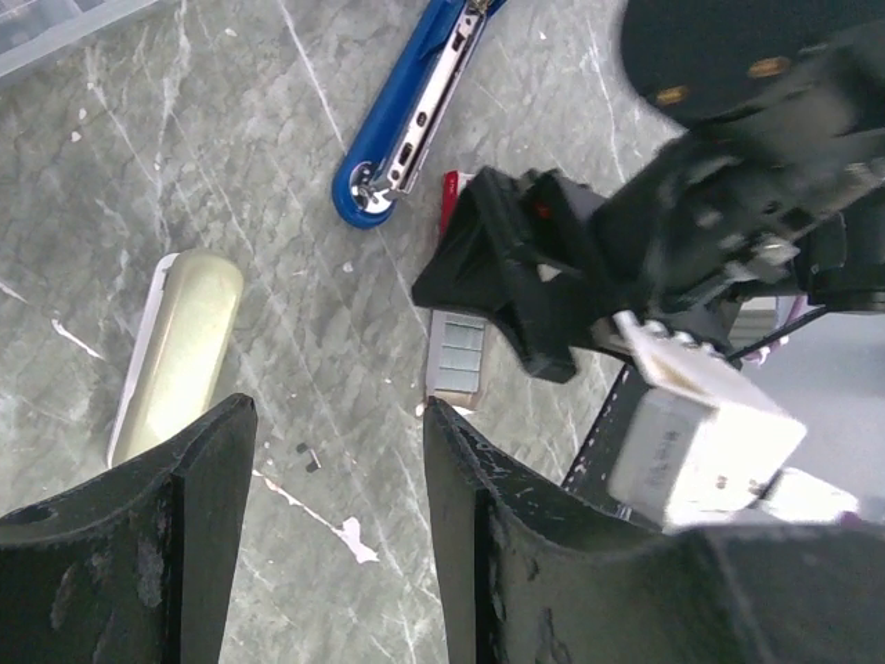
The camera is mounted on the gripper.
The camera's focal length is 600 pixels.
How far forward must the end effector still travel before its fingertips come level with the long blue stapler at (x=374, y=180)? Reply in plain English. The axial distance from the jaws to the long blue stapler is 18.1 cm.
